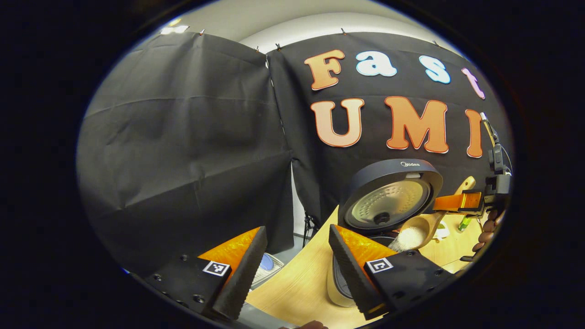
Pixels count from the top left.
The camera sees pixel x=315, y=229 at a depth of 127.6 cm.
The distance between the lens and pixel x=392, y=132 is 62.7 cm.
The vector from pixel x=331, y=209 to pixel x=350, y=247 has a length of 109.2 cm.
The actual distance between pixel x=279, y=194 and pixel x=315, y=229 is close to 62.0 cm.
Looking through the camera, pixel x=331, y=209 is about 110.3 cm away.
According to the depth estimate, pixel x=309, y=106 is 91.4 cm from the camera.
